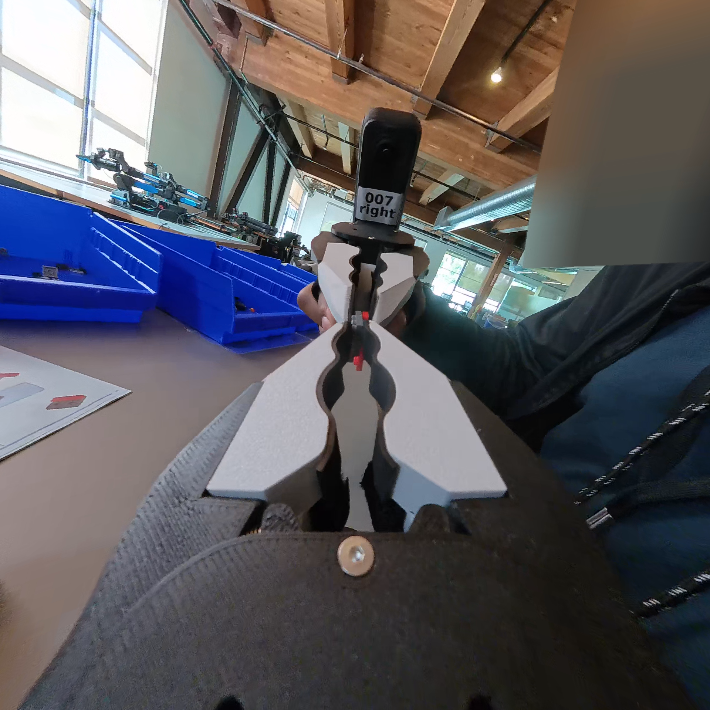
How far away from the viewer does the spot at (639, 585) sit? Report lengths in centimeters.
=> Roughly 16.2 cm
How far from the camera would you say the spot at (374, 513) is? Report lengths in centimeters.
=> Roughly 24.8 cm
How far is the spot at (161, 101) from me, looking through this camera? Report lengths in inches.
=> Roughly 139.1 in
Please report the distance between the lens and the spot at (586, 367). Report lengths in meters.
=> Roughly 0.279 m
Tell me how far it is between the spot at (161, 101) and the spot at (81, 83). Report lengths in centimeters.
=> Roughly 104.3 cm
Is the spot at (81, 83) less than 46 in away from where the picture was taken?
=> Nope
